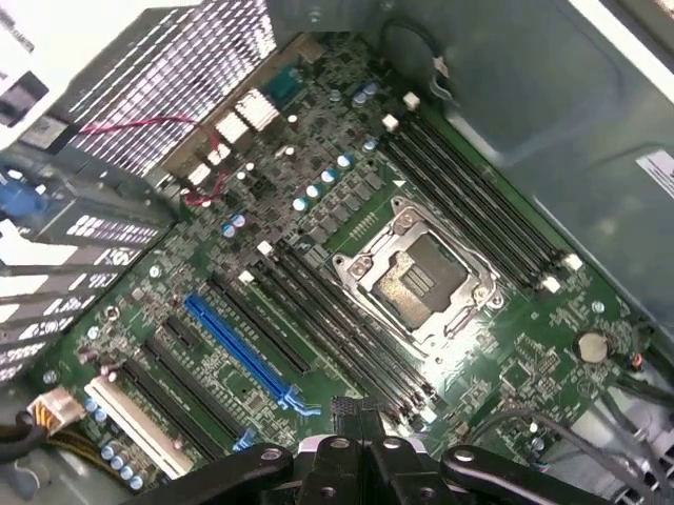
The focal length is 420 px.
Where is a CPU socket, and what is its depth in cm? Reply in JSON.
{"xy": [415, 278], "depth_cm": 28.1}
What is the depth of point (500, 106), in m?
0.234
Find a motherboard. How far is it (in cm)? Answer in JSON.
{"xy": [363, 262], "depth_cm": 27.9}
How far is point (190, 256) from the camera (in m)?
0.284
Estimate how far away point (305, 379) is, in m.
0.282
